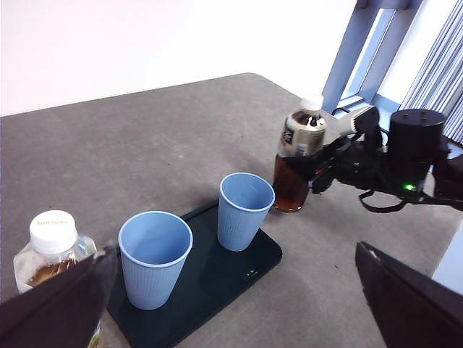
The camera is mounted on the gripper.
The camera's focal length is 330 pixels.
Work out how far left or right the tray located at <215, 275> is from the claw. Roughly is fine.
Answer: 3cm left
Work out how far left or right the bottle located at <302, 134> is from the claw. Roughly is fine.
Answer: 10cm right
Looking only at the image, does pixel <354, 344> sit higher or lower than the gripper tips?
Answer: lower
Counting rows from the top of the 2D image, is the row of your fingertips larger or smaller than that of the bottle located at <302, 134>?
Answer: larger
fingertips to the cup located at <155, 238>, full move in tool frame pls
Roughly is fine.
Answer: 11cm left, 16cm down and 27cm forward
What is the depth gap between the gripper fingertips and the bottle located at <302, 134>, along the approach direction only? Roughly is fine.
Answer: 39cm
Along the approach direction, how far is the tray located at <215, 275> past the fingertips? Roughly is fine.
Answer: 30cm
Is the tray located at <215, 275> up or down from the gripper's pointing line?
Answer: down
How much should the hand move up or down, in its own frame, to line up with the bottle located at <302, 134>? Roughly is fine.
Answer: 5cm down
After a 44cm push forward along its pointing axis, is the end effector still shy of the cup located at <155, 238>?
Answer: no
